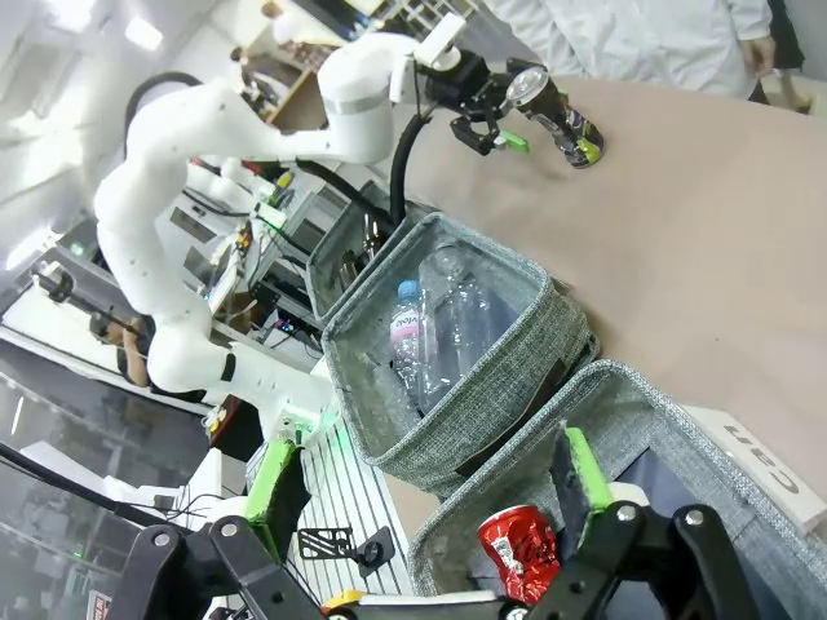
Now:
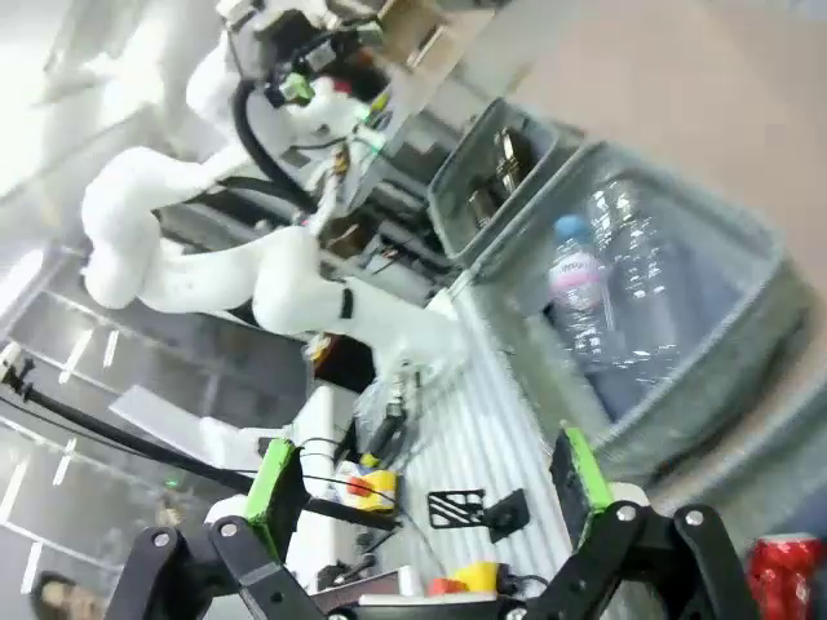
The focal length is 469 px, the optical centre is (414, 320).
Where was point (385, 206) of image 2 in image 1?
[284, 281]
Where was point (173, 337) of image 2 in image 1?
[79, 408]
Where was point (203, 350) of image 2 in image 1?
[108, 422]
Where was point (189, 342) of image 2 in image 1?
[94, 414]
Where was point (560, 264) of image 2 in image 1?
[397, 319]
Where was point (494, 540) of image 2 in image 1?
[363, 573]
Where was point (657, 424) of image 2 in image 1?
[446, 433]
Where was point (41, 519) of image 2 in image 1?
out of view
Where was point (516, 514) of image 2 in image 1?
[381, 550]
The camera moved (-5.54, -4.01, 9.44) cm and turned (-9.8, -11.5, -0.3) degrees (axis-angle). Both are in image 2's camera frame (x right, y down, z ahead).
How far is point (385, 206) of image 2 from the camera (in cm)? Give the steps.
In image 1: (284, 281)
Lens distortion: small
With the camera's turn undone = (284, 281) rotated by (9.8, 11.5, 0.3) degrees = (380, 200)
Parallax in y = 200 − 206 = -6 px, too small to triangulate
Depth ≈ 256.3 cm
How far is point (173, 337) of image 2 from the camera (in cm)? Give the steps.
In image 1: (79, 408)
Lens distortion: too large to triangulate
Depth ≈ 350.1 cm
